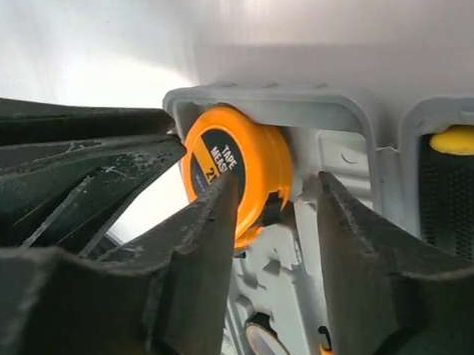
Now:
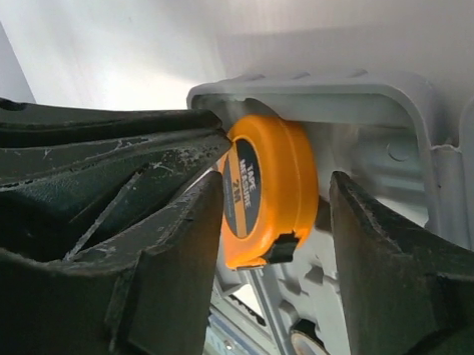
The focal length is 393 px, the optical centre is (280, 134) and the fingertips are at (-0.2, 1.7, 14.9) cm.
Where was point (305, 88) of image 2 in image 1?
[274, 96]
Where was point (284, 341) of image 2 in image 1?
[239, 334]
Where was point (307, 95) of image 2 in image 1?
[276, 102]
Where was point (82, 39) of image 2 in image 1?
[52, 37]
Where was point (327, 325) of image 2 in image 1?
[282, 316]
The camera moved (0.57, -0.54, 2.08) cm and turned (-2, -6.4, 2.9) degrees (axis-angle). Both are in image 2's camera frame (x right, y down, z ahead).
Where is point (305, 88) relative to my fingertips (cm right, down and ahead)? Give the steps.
Match in image 1: (274, 96)
Lens distortion: small
Without the rotation = (274, 96) rotated by (2, 6.4, -2.9) degrees = (316, 81)
Disparity in x = 316 - 305 = 11 px
Pixels from centre = 316 - 280 = 36 px
Depth = (focal length * move right - pixels from centre * move ahead) / disparity = (393 * 0.57 - 36 * 2.08) / 11 = (224.01 - 74.88) / 11 = 149.13 / 11 = 13.6 cm
Right of the camera = (x - centre x) * depth / focal length = (305 - 280) * 13.6 / 393 = 0.9 cm
Down from the camera = (y - centre y) * depth / focal length = (88 - 134) * 13.6 / 393 = -1.6 cm
Offset = (right, down, depth) - fingertips = (0.9, -1.6, 13.6) - (-0.2, 1.7, 14.9) = (1.1, -3.3, -1.3) cm
Is that point where the fingertips would close? no
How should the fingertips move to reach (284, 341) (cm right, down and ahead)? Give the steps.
Match in image 1: (239, 334)
Lens distortion: small
Without the rotation = (239, 334) rotated by (2, 6.4, -2.9) degrees = (293, 317)
Disparity in y = 317 - 341 = -24 px
Pixels from centre = 317 - 134 = 183 px
Depth = (focal length * move down - pixels from centre * move ahead) / disparity = (393 * (-0.54) - 183 * 2.08) / (-24) = (-212.22 - 380.64) / (-24) = -592.86 / (-24) = 24.7 cm
Right of the camera ≈ 0.2 cm
Down from the camera ≈ 13.2 cm
Offset = (right, down, depth) - fingertips = (0.2, 13.2, 24.7) - (-0.2, 1.7, 14.9) = (0.4, 11.5, 9.8) cm
Is that point where the fingertips would close? no
